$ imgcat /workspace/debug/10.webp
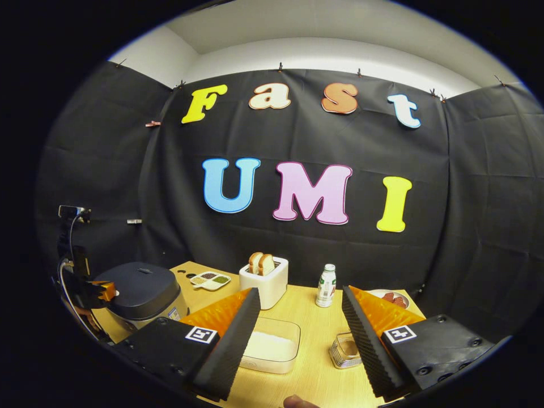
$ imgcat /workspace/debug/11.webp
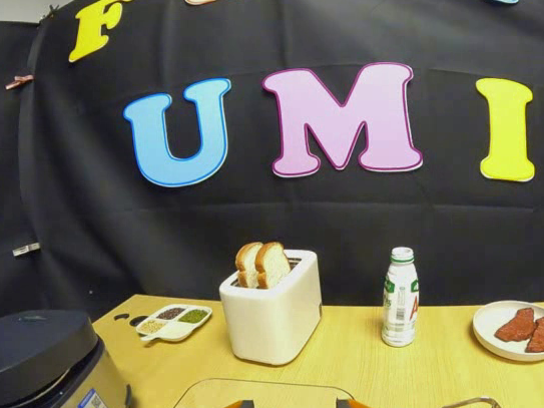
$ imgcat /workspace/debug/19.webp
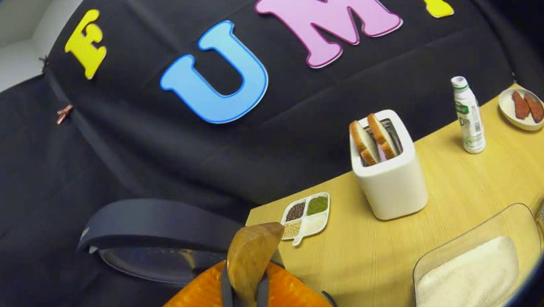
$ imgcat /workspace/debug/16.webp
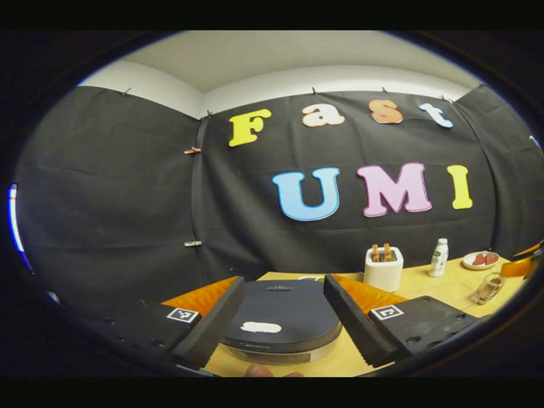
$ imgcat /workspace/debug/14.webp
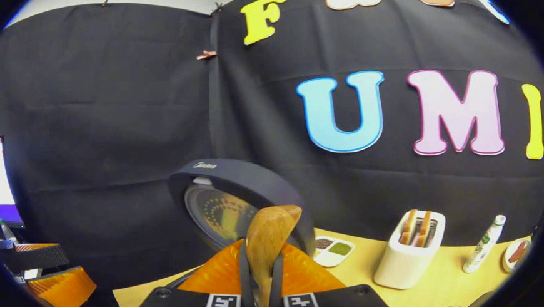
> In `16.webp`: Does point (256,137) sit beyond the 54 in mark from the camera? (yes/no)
no
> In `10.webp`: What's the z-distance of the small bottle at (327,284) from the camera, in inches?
22.1 in
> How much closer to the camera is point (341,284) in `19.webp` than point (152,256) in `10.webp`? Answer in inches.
24.8 in
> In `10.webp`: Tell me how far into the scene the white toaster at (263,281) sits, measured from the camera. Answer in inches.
21.3 in
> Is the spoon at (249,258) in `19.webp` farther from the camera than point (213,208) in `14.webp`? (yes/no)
no
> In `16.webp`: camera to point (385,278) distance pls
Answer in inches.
18.5 in
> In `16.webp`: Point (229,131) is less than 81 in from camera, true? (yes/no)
yes
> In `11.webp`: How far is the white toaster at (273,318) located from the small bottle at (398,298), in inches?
8.6 in
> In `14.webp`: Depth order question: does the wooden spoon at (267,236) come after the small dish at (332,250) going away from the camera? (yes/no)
no
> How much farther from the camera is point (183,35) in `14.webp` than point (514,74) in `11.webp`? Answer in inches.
13.0 in
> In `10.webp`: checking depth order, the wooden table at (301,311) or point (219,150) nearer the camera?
the wooden table at (301,311)
